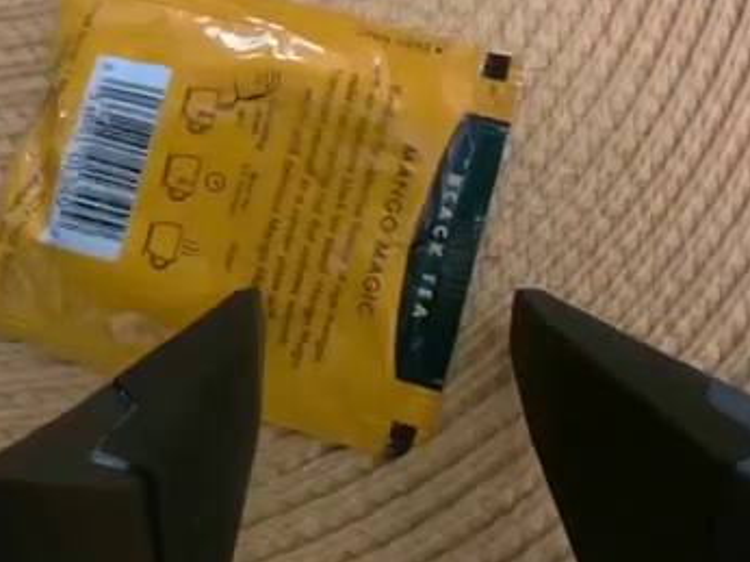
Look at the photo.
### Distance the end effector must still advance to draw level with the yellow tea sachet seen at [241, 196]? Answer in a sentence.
The yellow tea sachet seen at [241, 196] lies ahead of the gripper tips, along the gripper axis, by 0.3in.

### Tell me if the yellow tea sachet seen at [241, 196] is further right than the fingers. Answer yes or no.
No.

